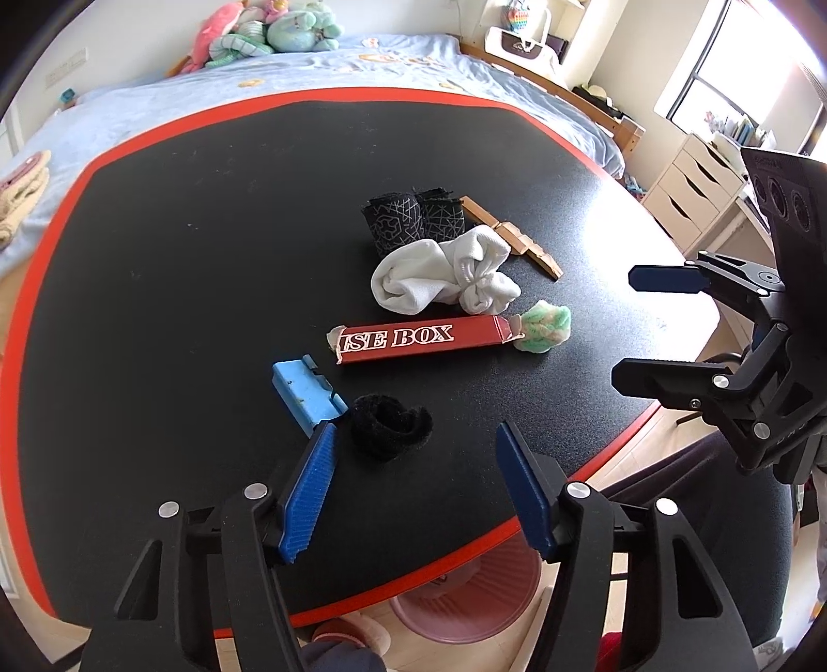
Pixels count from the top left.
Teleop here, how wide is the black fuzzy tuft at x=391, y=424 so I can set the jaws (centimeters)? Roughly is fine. 3cm.
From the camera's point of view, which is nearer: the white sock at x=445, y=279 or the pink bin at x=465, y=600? The white sock.
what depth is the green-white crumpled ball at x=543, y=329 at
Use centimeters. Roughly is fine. 16cm.
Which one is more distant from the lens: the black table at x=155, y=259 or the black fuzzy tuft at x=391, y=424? The black table.
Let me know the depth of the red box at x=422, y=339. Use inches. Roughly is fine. 5in.
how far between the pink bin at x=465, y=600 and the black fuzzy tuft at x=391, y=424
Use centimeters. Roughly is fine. 48cm.
